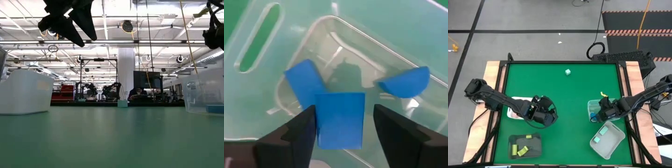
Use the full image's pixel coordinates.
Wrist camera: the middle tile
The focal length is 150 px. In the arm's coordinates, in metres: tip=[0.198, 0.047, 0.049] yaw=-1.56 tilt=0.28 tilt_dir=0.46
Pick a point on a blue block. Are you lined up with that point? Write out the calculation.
Blue block: at (339, 120)
Spot straight below the gripper: (344, 110)
Gap right in the image: about -0.003 m
Gap up in the image: about -0.005 m
Image right, in the arm's axes = (cos(yaw), sin(yaw)) = (cos(-1.56), sin(-1.56)) = (0.011, -1.000)
Image up, in the arm's axes = (-sin(yaw), cos(yaw)) = (1.000, 0.011)
Move = gap right * image right + gap up * image up = -0.003 * (0.011, -1.000) + (-0.005) * (1.000, 0.011) = (-0.005, 0.003) m
Goal = tip + move = (0.198, 0.047) + (-0.005, 0.003) = (0.193, 0.050) m
Distance to move = sqrt((-0.005)^2 + 0.003^2) = 0.006 m
Lined up (within 0.02 m)? 0.006 < 0.02, so yes
